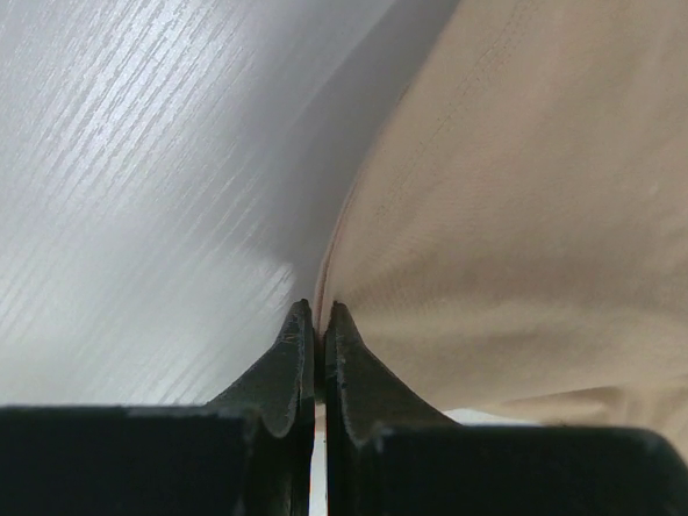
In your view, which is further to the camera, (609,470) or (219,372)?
(219,372)

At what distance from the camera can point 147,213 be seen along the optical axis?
150 mm

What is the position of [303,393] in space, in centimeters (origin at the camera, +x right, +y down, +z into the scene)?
(-0.7, 2.3, 8.4)

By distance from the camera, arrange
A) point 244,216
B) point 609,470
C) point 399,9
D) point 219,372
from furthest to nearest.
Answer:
point 219,372 → point 244,216 → point 399,9 → point 609,470

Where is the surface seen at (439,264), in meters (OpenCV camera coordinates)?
(0.031, 0.002, 0.163)

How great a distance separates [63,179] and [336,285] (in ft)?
0.28

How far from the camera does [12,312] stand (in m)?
0.16

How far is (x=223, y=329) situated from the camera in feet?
0.57

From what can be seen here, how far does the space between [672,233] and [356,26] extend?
0.421 ft

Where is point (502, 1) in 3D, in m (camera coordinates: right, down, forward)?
(0.042, -0.069, 0.135)

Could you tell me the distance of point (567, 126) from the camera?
6.02 inches

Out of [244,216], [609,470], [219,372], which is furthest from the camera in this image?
[219,372]

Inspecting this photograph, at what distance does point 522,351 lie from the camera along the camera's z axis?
0.18 m

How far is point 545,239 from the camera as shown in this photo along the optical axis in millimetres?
168

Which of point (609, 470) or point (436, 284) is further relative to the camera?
point (436, 284)

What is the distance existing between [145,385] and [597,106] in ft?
0.58

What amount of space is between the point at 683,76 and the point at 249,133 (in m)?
0.13

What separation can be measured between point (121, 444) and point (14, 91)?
13.4 cm

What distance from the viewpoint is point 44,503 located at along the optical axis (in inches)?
1.18

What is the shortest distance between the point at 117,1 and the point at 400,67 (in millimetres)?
76

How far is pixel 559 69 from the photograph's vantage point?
145 mm

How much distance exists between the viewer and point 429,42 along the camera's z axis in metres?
0.14

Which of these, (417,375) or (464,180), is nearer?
(464,180)
